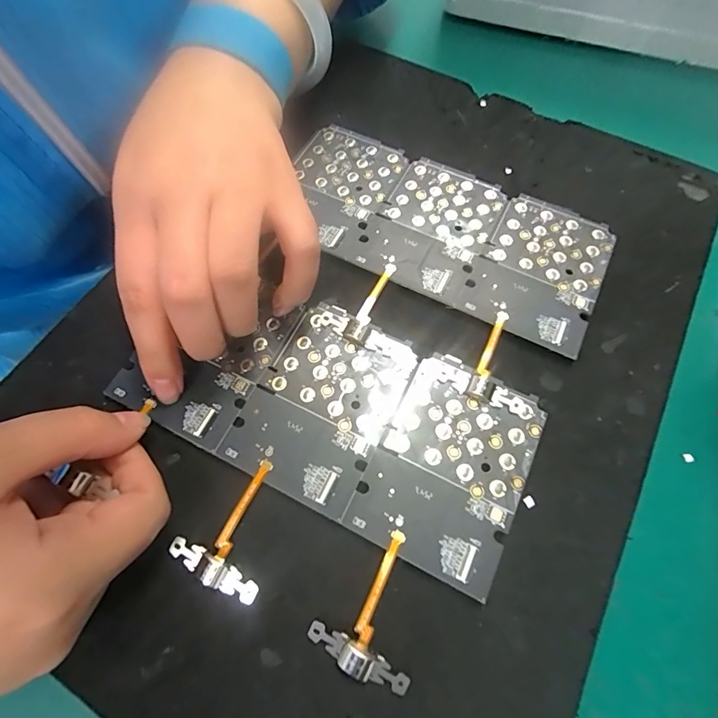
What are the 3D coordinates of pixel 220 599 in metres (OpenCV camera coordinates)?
(-0.049, 0.085, 0.150)

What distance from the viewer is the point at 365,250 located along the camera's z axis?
208 millimetres

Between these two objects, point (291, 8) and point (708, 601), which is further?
point (291, 8)

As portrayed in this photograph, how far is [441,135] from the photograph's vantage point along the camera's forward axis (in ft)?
0.808

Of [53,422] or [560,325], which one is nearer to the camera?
[53,422]

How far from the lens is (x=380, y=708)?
0.139m

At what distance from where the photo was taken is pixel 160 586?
15.1cm

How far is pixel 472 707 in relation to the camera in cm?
14.1

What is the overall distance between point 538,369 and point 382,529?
3.77 inches

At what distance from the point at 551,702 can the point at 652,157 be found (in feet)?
0.887

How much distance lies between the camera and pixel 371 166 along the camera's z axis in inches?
9.08

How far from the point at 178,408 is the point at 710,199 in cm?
29.0

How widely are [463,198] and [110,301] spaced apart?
18.2 centimetres

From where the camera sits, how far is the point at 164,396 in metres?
0.170

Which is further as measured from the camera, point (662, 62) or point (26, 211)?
point (662, 62)

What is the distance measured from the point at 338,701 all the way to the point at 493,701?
0.050 metres

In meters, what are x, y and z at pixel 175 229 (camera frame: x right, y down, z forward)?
(-0.063, -0.045, 0.144)

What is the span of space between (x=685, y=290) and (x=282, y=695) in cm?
24.2

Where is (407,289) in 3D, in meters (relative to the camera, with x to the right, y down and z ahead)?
(0.023, -0.033, 0.201)

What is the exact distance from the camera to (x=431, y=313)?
197mm

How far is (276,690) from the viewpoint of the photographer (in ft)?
0.462

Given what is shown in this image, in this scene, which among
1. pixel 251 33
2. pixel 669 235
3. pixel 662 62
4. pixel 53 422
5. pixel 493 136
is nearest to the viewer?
pixel 53 422

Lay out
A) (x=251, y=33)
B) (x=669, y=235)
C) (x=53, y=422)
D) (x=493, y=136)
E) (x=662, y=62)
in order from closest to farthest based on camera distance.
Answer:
(x=53, y=422), (x=251, y=33), (x=669, y=235), (x=493, y=136), (x=662, y=62)
